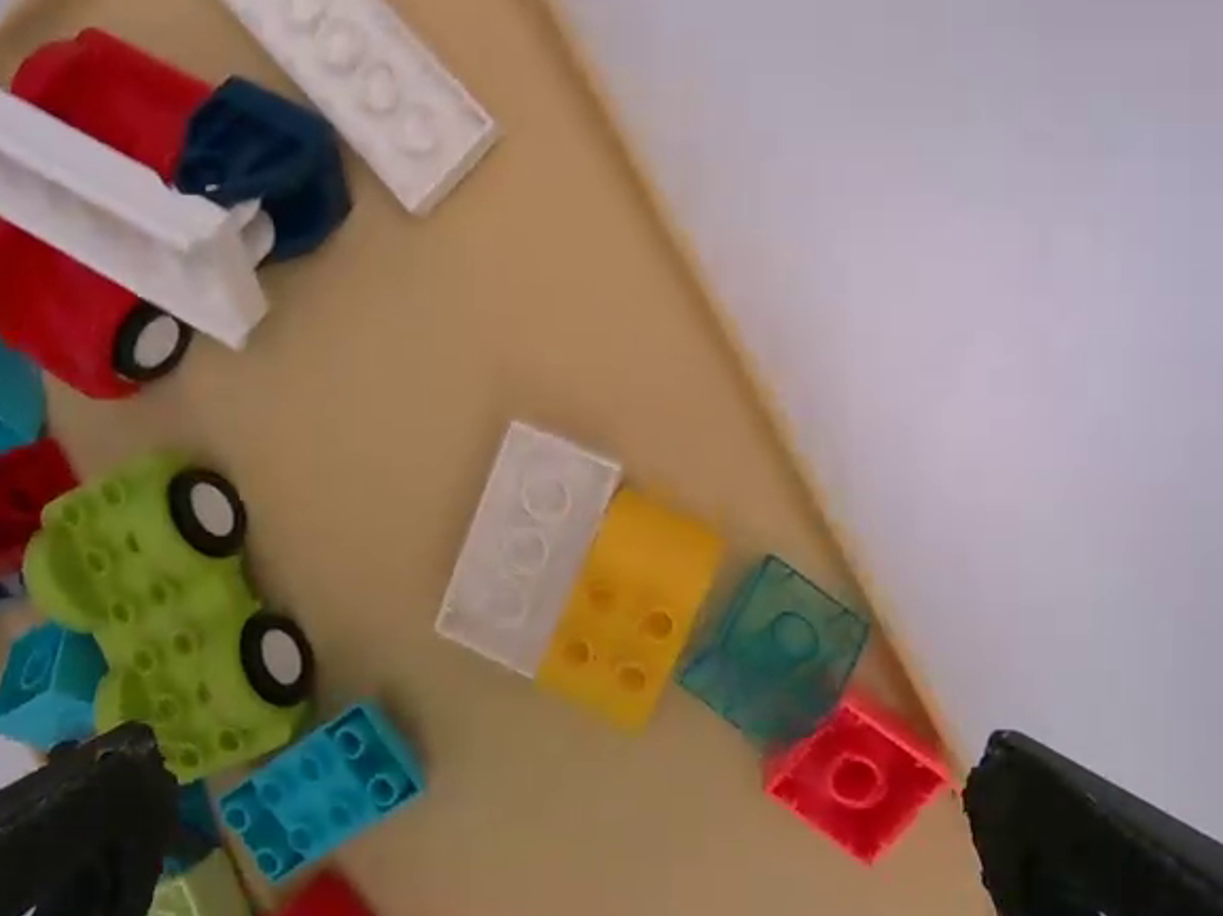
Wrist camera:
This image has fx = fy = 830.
Judging from the image, the yellow block at pixel x=634, y=605 is about 6 cm long.
A gripper closing on the yellow block at pixel x=634, y=605 needs an opening of about 3 cm.
The yellow block at pixel x=634, y=605 sits 21 cm from the camera.
The depth of the white block at pixel x=528, y=545 is 23 cm.
